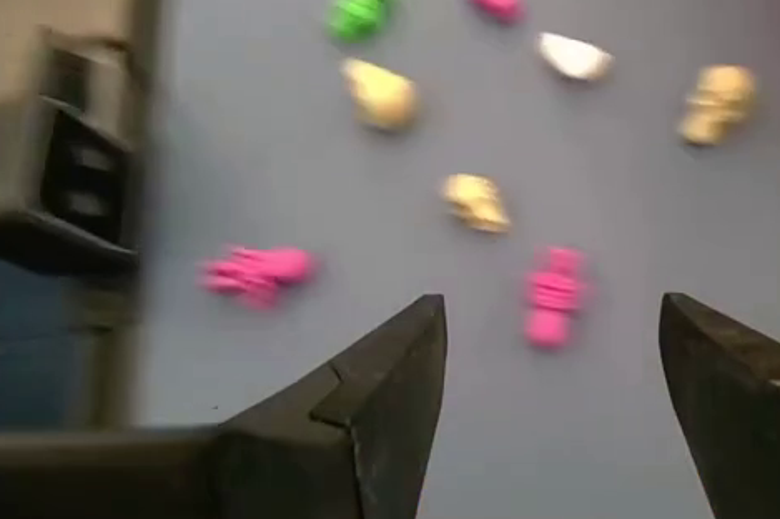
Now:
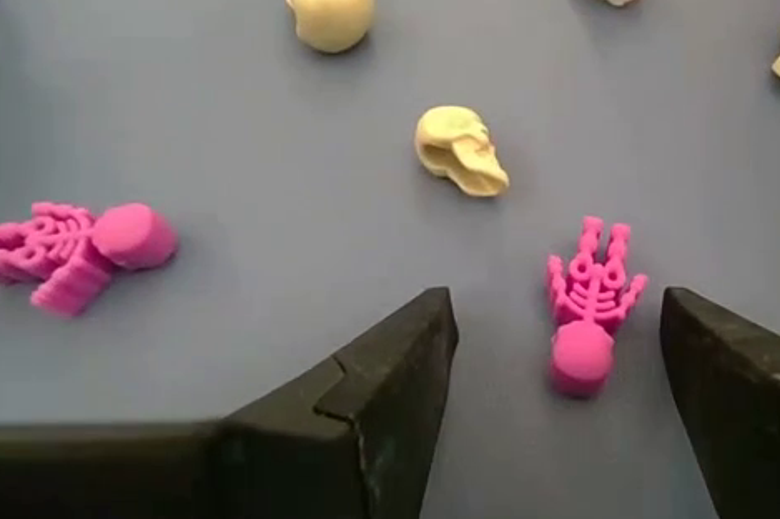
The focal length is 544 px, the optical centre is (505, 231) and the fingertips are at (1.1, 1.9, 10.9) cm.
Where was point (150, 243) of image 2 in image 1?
[303, 271]
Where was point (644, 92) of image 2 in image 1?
[597, 152]
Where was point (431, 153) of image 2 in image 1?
[457, 207]
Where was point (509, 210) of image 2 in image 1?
[509, 240]
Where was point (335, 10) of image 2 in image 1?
[392, 108]
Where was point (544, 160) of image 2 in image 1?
[530, 206]
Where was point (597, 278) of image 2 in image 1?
[558, 284]
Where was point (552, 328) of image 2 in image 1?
[532, 316]
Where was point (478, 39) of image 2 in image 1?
[485, 115]
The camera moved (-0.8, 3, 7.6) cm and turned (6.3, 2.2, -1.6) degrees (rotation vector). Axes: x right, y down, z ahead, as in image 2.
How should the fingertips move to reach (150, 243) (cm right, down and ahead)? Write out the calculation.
Match in image 1: (303, 271)
Lens distortion: small
Without the rotation = (303, 271) rotated by (-6.3, -2.2, 1.6) degrees = (274, 327)
Shift in x = 274 - 150 = 124 px
Pixels from centre = 274 - 505 = -231 px
Depth = (focal length × move right - pixels from centre × move ahead) / shift = (544 × (-0.8) - (-231) × 7.6) / 124 = (-435.2 - (-1755.6)) / 124 = 1320.4 / 124 = 10.6 cm
Right of the camera = (x - centre x) × depth / focal length = (150 - 505) × 10.6 / 544 = -6.9 cm
Down from the camera = (y - centre y) × depth / focal length = (243 - 231) × 10.6 / 544 = 0.2 cm
From the fingertips = (right, down, depth) - fingertips = (-6.9, 0.2, 10.6) - (1.1, 1.9, 10.9) = (-8.0, -1.7, -0.3) cm
Between the fingers? no
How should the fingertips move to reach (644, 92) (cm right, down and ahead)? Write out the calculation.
Match in image 1: (597, 152)
Lens distortion: small
Without the rotation = (597, 152) rotated by (-6.3, -2.2, 1.6) degrees = (576, 215)
Shift in y = 215 - 92 = 123 px
Pixels from centre = 215 - 231 = -16 px
Depth = (focal length × move down - pixels from centre × move ahead) / shift = (544 × 3 - (-16) × 7.6) / 123 = (1632 - (-121.6)) / 123 = 1753.6 / 123 = 14.3 cm
Right of the camera = (x - centre x) × depth / focal length = (644 - 505) × 14.3 / 544 = 3.7 cm
Down from the camera = (y - centre y) × depth / focal length = (92 - 231) × 14.3 / 544 = -3.7 cm
From the fingertips = (right, down, depth) - fingertips = (3.7, -3.7, 14.3) - (1.1, 1.9, 10.9) = (2.6, -5.6, 3.4) cm
Between the fingers? no
